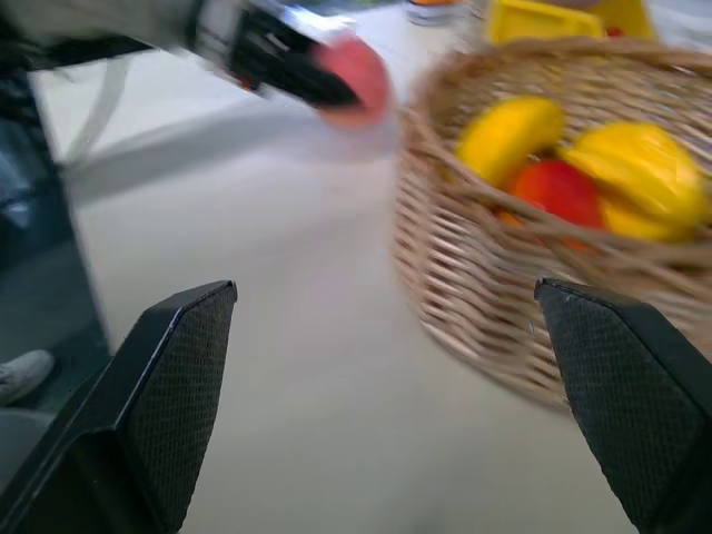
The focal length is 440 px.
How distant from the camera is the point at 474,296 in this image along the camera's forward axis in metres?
0.184

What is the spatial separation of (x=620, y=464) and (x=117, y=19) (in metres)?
0.335

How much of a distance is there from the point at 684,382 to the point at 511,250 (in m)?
0.099

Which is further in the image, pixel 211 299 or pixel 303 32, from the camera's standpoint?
pixel 303 32

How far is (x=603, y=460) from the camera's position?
0.077 metres

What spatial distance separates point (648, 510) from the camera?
0.216 ft

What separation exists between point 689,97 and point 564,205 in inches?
4.36

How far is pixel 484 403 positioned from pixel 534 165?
0.131 meters

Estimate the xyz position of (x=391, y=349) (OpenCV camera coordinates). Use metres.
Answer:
(0.021, 0.042, 0.222)

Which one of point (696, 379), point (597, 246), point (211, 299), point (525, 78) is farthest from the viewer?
point (525, 78)

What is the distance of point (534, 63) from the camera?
0.879 feet

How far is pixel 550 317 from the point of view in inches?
3.93

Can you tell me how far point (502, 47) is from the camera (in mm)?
254

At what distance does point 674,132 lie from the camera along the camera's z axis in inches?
10.02

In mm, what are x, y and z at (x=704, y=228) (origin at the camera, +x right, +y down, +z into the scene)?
(184, -20, 225)

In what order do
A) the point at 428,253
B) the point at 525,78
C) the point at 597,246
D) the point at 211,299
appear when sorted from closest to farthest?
the point at 211,299 → the point at 597,246 → the point at 428,253 → the point at 525,78

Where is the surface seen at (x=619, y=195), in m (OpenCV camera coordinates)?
(0.139, -0.037, 0.225)

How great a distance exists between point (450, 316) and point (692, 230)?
13.6cm

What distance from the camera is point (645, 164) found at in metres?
0.219

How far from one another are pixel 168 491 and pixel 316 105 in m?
0.286

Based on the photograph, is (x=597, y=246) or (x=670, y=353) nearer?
(x=670, y=353)

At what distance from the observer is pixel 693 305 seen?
0.448ft
